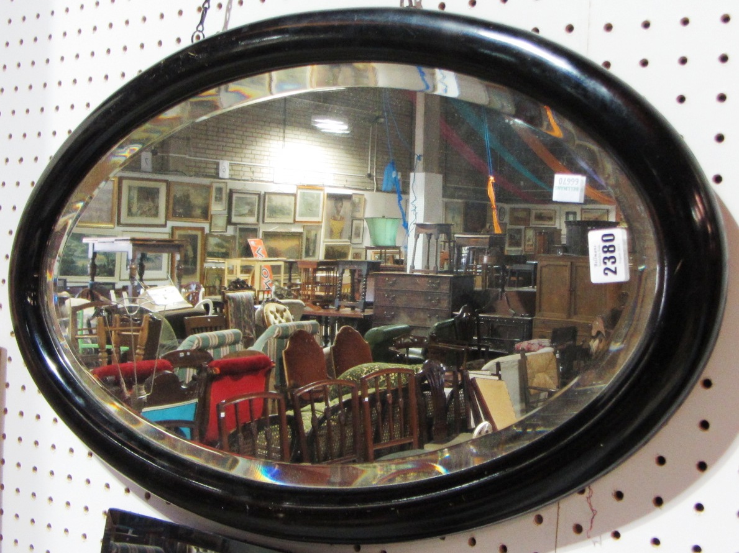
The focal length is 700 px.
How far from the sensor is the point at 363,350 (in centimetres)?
80

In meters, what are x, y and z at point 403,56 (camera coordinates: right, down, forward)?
(0.04, -0.23, 0.72)

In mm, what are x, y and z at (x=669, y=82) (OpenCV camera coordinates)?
(283, -183, 661)

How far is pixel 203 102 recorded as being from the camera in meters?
0.90

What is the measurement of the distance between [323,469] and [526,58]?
19.6 inches

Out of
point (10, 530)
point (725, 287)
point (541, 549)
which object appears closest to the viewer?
point (725, 287)

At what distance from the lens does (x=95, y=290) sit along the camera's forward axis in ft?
3.36

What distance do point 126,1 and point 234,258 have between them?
46 cm

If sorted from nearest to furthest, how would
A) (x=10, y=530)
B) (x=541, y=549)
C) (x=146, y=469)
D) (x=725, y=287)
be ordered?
(x=725, y=287) < (x=541, y=549) < (x=146, y=469) < (x=10, y=530)

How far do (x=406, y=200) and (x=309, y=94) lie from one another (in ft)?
0.62

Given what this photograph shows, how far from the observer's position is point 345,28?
0.75 m

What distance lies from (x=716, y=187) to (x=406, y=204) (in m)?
0.30

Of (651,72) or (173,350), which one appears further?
(173,350)

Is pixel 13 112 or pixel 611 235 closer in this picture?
pixel 611 235

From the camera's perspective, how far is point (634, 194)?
627mm

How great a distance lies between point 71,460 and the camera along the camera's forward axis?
1.12 meters

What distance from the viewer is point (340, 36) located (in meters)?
0.75

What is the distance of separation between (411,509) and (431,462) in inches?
2.0

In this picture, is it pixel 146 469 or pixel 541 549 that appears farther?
pixel 146 469

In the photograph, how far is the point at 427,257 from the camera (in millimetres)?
739

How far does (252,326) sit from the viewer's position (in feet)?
2.93

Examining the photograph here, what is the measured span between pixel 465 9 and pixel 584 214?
287mm

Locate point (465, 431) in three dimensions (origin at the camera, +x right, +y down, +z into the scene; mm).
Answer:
(99, 161, 728)
